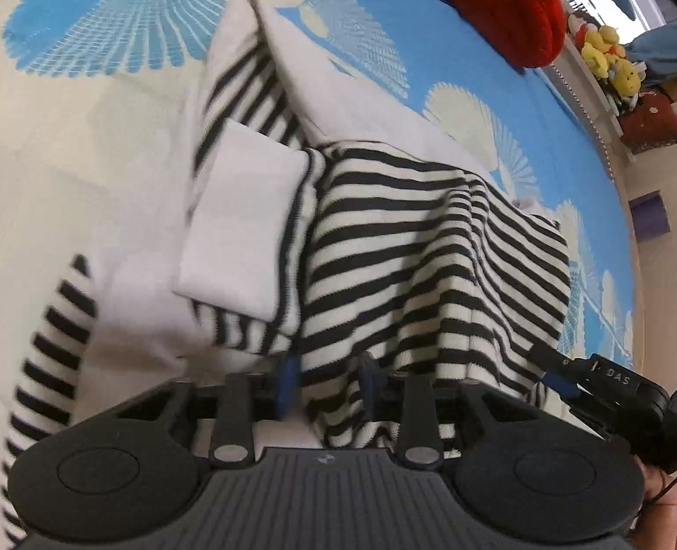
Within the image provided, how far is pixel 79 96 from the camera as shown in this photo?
0.14 metres

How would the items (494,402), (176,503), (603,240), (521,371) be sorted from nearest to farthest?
1. (176,503)
2. (494,402)
3. (521,371)
4. (603,240)

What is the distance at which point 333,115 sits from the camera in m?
0.21

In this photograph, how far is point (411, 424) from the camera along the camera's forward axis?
0.231ft

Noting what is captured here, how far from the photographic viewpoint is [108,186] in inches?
5.67

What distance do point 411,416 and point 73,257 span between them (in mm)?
174

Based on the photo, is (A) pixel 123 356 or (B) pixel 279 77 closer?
(A) pixel 123 356

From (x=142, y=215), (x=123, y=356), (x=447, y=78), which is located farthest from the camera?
(x=447, y=78)

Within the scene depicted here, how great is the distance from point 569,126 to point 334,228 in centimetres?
92.4

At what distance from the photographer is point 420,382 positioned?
96 millimetres

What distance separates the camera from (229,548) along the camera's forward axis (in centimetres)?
3.3

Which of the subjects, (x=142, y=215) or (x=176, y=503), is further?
(x=142, y=215)

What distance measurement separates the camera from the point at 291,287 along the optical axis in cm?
17.7

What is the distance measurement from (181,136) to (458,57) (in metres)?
0.44

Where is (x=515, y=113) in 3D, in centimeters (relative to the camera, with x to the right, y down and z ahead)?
(31.1, -28.2, 45.3)

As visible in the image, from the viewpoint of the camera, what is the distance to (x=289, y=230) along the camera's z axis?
186 millimetres

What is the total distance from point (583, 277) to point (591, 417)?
15.31 inches

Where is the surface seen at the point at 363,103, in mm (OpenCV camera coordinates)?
(21, -140, 237)

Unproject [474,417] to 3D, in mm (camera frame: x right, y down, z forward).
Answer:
(36, 37, 72)

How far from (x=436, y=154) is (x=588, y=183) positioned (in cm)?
70.0

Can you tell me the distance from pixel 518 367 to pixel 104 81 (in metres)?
0.39

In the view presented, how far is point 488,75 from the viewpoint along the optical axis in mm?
434

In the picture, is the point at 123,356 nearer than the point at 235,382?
No
